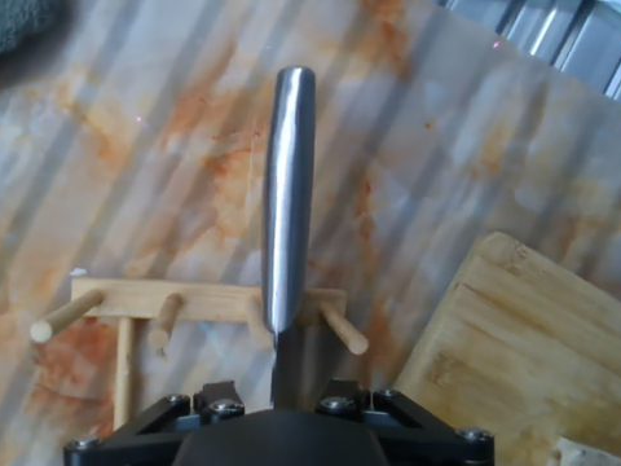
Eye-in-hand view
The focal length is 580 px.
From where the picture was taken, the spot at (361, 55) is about 0.350m away.
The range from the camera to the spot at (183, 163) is 0.340m.
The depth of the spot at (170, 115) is 0.337m.
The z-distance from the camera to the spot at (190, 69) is 0.336m.
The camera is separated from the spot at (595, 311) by 0.365m.
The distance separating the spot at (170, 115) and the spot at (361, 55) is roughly 0.119m.
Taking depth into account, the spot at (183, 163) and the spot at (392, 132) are 0.127m apart.
